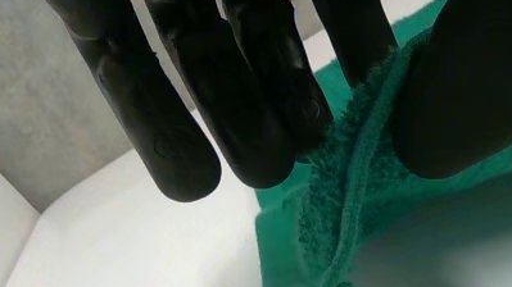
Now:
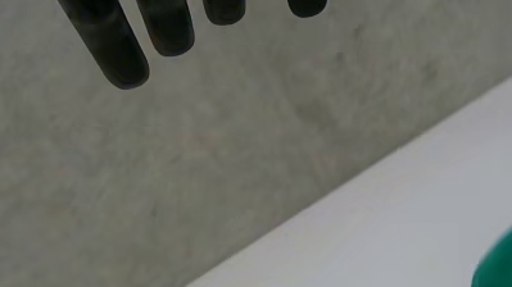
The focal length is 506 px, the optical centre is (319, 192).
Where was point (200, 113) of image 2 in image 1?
out of view
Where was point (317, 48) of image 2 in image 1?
out of view
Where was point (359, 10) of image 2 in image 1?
out of view
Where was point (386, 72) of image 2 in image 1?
out of view
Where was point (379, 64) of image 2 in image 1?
out of view
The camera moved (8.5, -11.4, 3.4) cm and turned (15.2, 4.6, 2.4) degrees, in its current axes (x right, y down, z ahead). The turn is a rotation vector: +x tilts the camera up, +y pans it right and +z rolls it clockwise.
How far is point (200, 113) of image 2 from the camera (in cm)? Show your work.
Same point in image 1: out of view, so can't triangulate
Depth by eye: about 62.1 cm
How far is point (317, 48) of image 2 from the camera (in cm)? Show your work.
Same point in image 1: out of view, so can't triangulate
Depth by eye: about 66.8 cm
